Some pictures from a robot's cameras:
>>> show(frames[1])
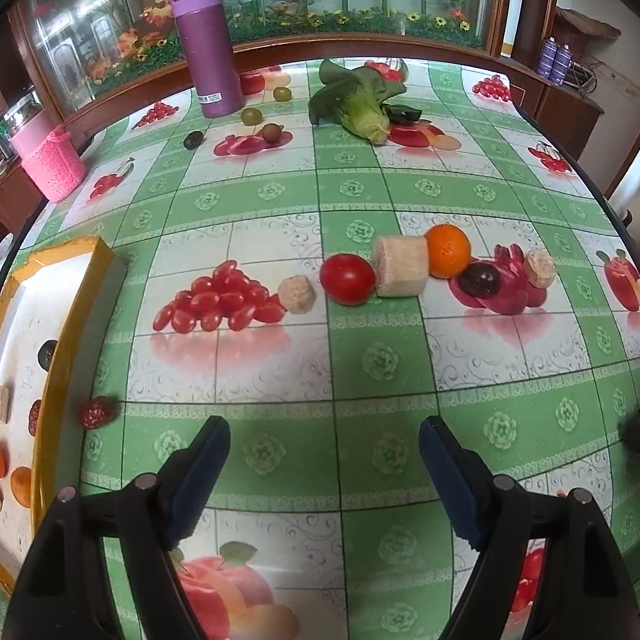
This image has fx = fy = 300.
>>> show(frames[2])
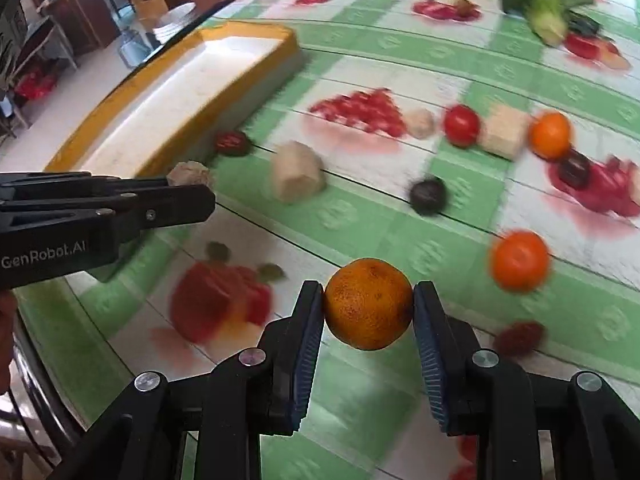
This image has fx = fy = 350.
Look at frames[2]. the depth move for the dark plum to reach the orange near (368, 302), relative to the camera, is closer
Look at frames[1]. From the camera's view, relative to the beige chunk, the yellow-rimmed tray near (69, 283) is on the left.
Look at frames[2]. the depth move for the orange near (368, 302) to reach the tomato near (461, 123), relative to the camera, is farther
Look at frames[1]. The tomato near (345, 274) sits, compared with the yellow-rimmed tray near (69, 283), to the right in the photo.
